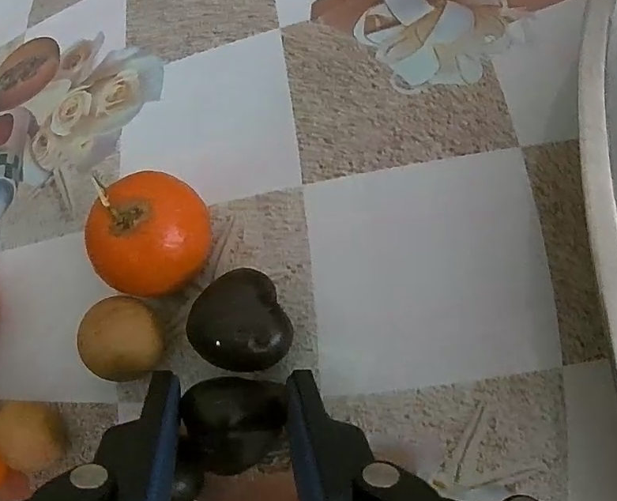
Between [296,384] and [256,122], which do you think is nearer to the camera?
[296,384]

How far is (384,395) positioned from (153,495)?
0.223 ft

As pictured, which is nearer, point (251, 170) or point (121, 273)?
point (121, 273)

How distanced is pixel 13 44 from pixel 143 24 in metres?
0.090

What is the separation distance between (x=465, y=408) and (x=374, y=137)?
0.080 meters

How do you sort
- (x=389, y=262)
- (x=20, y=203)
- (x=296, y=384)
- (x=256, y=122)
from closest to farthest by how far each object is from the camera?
(x=296, y=384), (x=389, y=262), (x=256, y=122), (x=20, y=203)

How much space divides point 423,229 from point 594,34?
71 mm

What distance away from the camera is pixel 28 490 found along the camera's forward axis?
5.47 inches

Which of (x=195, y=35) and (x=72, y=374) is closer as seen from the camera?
(x=72, y=374)

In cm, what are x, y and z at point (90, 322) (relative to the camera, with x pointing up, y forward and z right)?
(-2.0, 12.7, -6.2)

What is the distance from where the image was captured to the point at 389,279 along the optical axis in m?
0.130

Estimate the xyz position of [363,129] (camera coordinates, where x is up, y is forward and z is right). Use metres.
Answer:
(0.036, 0.142, 0.017)

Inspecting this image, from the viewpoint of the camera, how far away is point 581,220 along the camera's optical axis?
0.392ft

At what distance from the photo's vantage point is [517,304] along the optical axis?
0.391 ft

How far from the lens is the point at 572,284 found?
0.116 meters

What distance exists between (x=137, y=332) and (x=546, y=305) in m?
0.111

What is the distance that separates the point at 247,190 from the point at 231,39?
0.061 meters

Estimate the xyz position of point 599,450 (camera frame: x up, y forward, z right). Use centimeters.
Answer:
(-5.0, 10.3, 7.9)

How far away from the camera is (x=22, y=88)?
191mm

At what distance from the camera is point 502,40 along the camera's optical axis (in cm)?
13.6

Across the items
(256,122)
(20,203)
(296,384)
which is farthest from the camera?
(20,203)

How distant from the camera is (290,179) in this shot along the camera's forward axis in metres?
0.144

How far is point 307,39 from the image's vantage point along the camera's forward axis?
15.4cm
